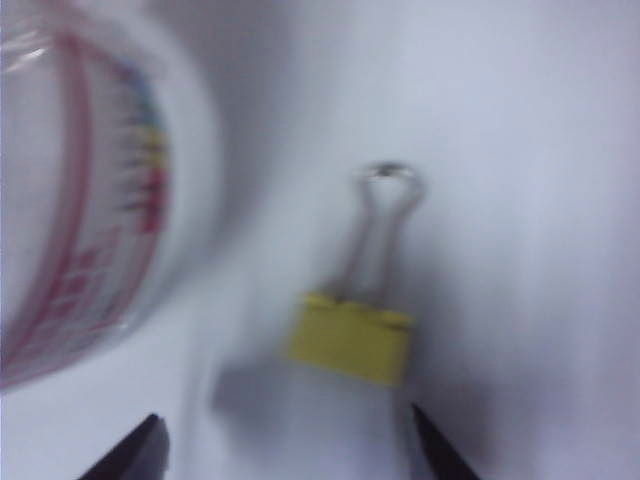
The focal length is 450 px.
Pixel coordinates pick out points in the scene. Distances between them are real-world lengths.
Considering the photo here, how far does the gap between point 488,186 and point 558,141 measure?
0.056ft

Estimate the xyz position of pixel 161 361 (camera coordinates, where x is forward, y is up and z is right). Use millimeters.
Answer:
(114, -30, -42)

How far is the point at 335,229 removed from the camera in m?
0.107

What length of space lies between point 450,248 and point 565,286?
2.5 cm

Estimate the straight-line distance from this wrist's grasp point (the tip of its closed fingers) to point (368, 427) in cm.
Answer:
2.2

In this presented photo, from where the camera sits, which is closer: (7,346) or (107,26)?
(7,346)

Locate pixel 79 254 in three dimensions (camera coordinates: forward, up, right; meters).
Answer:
(0.085, -0.002, -0.046)

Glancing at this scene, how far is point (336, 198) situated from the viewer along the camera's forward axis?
10.7cm

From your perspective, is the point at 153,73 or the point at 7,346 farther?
the point at 153,73

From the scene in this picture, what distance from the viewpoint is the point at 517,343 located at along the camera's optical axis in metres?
0.100

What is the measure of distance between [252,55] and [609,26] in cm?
7.9

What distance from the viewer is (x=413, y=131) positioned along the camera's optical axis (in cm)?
10.4

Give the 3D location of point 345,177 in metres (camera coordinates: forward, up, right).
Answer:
(0.106, 0.015, 0.004)

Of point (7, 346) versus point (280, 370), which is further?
point (280, 370)

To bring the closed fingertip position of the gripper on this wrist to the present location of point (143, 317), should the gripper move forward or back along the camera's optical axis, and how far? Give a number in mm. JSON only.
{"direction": "forward", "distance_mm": 20}

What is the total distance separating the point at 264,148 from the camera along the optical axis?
110mm

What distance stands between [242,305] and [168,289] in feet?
0.064

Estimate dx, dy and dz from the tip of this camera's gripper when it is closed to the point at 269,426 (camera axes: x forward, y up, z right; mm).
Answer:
(14, -7, -5)

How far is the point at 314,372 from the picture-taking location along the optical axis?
10.7cm

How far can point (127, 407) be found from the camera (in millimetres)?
116

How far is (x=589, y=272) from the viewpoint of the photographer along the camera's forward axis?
0.319 ft

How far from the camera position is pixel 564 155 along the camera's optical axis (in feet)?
0.322

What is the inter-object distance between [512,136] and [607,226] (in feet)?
0.090

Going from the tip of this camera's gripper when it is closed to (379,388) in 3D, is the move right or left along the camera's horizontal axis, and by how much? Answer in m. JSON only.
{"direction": "right", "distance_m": 0.021}

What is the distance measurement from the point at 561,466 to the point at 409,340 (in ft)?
0.136
